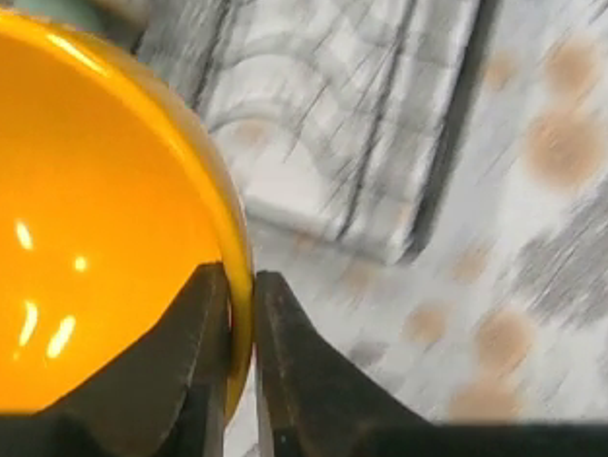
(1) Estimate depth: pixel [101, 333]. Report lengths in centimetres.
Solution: Depth: 17.5 cm.
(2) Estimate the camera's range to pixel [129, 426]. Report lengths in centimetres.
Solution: The camera is 7.4 cm from pixel [129, 426].
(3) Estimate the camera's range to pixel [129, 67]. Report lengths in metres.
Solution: Somewhere near 0.130 m.
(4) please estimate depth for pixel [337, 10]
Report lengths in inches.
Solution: I'd say 16.0 in.
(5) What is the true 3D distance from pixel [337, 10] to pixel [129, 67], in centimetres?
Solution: roughly 29.3 cm
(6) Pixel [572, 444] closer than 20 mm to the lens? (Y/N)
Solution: N
